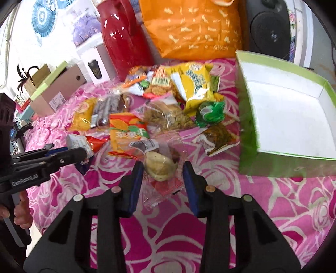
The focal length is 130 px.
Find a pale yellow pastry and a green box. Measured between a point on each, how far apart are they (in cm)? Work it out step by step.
Pale yellow pastry: at (161, 166), depth: about 10.6 cm
Green box: at (248, 126), depth: about 12.3 cm
Difference in the image plane: about 10.4 cm
Depth difference = 12.3 - 10.6 = 1.7 cm
Total distance = sqrt(difference in the image plane^2 + depth difference^2) = sqrt(10.4^2 + 1.7^2) = 10.5 cm
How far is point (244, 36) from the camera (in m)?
0.214
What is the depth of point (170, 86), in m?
0.223
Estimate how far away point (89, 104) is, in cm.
27.2
